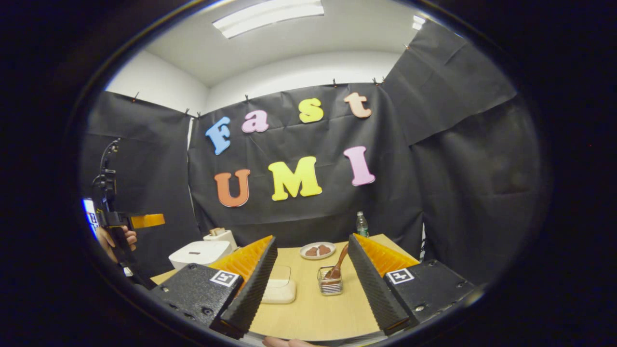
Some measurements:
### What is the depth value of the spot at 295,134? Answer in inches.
43.1 in.

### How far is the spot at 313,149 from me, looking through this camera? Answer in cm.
108.3 cm.

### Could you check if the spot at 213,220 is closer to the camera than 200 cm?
Yes.

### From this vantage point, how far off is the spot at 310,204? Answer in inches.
39.6 in.

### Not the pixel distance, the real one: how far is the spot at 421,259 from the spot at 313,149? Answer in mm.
1344 mm.

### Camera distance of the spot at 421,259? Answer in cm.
82.0 cm.

